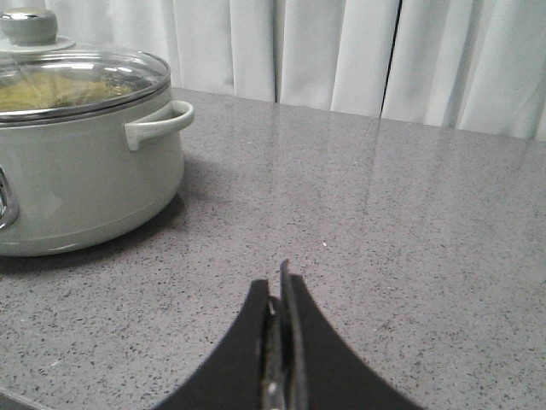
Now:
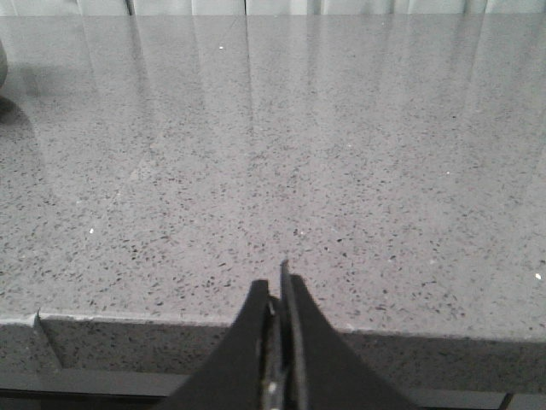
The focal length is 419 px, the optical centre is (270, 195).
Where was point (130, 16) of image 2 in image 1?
[276, 104]
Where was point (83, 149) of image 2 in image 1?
[234, 277]
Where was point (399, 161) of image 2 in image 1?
[523, 369]
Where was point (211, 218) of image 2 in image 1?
hidden
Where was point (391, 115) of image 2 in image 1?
[520, 299]
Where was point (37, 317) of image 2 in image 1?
out of view
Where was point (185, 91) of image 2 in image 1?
[321, 219]
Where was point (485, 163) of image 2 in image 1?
out of view
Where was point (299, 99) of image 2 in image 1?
[426, 253]
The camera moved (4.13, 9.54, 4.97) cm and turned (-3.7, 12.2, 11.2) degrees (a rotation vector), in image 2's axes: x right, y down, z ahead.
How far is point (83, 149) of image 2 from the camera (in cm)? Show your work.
Same point in image 1: (234, 277)
Lens distortion: small
Corrected for the turn = (234, 277) rotated by (3.7, -12.2, -11.2) degrees = (157, 266)
Parallax in y = 266 - 149 = 117 px
Pixels from centre = 266 - 195 = 71 px
Depth = (focal length * move down - pixels from centre * move ahead) / parallax = (419 * 9.54 - 71 * 4.97) / 117 = (3997.26 - 352.87) / 117 = 3644.39 / 117 = 31.1 cm
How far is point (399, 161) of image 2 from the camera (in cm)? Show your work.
Same point in image 1: (523, 369)
Lens distortion: small
Corrected for the turn = (523, 369) rotated by (3.7, -12.2, -11.2) degrees = (433, 285)
Parallax in y = 285 - 161 = 124 px
Pixels from centre = 285 - 195 = 90 px
Depth = (focal length * move down - pixels from centre * move ahead) / parallax = (419 * 9.54 - 90 * 4.97) / 124 = (3997.26 - 447.3) / 124 = 3549.96 / 124 = 28.6 cm
